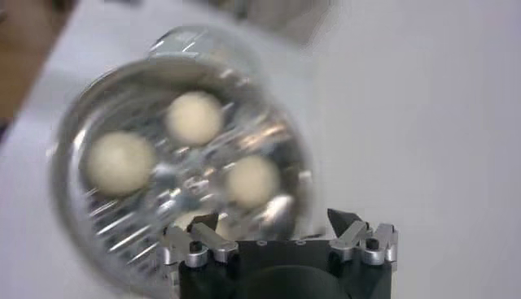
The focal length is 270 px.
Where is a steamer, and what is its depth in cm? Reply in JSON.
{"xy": [77, 114], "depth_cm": 27.7}
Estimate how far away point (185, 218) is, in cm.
33.8
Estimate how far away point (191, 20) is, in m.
0.689
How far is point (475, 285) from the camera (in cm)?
32.5
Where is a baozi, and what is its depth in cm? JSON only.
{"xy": [195, 116], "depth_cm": 36.4}
